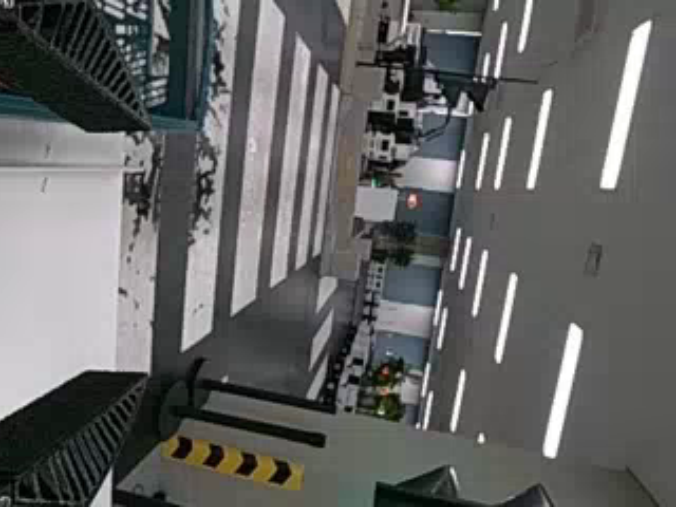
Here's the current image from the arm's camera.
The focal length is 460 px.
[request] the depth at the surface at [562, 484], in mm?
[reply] 2676 millimeters.
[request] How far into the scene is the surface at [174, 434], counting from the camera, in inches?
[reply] 99.9 inches.
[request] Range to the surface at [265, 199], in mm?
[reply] 3682 millimeters.
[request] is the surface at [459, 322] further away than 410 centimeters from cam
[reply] Yes.
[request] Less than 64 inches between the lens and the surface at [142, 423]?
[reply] No.
